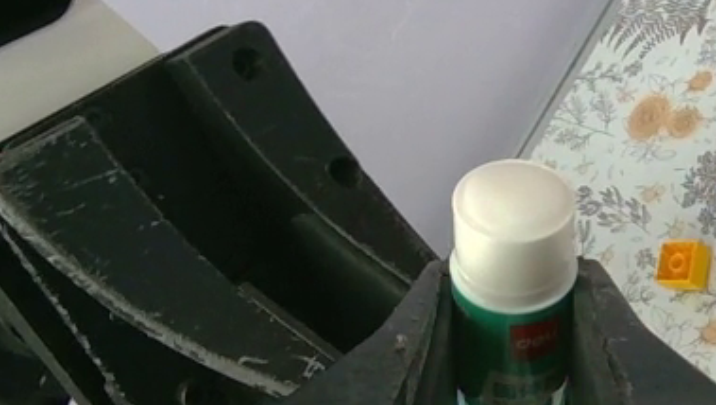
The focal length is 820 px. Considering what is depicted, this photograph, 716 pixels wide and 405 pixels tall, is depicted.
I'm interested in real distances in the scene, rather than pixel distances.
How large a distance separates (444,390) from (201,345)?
0.192ft

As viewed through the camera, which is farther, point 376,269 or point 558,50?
point 558,50

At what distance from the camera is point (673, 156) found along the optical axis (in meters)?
0.637

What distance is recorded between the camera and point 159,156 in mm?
188

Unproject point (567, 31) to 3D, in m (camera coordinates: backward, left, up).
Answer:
(-0.870, -0.230, 0.188)

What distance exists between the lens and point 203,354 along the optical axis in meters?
0.160

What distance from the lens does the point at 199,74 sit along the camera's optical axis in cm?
18.4

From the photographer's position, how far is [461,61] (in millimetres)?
834

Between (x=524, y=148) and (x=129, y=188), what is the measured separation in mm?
689

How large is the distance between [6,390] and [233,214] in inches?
5.36

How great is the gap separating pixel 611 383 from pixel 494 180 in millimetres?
37

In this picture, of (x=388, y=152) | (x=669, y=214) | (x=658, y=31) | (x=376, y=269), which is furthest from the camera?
(x=388, y=152)

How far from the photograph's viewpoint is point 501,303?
0.117 metres

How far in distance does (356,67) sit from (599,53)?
236 mm

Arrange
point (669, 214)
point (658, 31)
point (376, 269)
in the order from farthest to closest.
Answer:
point (658, 31), point (669, 214), point (376, 269)

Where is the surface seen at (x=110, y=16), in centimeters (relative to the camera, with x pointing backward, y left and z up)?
(-20.0, 5.5, 4.3)

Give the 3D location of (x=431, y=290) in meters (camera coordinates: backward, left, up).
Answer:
(-0.127, -0.012, -0.014)

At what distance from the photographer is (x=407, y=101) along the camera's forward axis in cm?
82.9

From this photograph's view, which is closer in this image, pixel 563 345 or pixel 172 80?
pixel 563 345

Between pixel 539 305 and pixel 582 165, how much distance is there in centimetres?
63.2

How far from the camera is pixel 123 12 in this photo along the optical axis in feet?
2.311

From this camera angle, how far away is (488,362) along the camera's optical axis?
127mm
